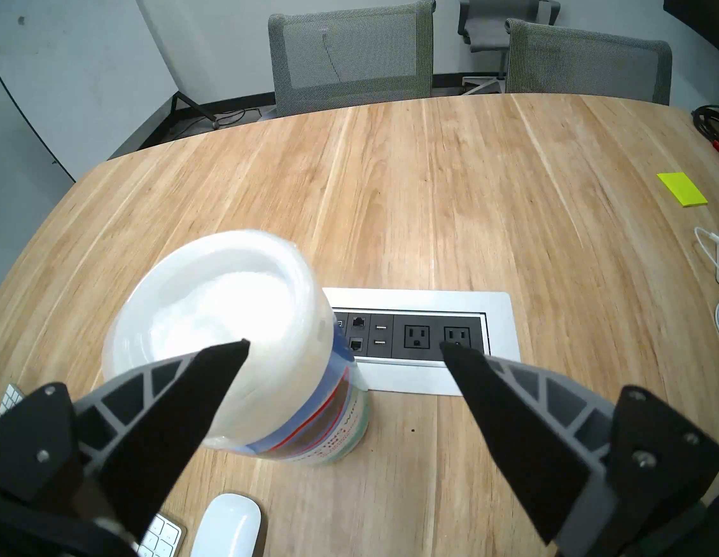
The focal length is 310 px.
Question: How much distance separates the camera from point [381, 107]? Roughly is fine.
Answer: 65 centimeters.

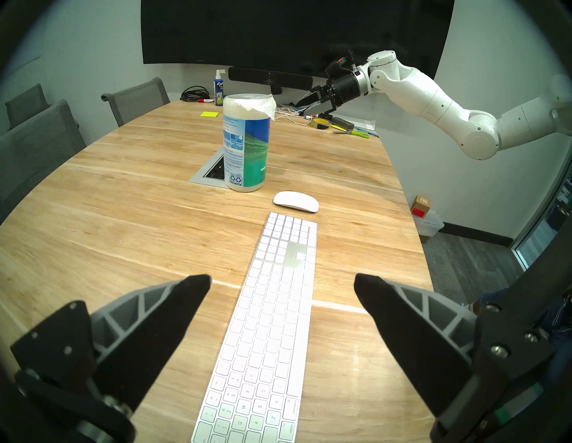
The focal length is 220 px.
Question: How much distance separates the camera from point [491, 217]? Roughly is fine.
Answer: 159 centimeters.

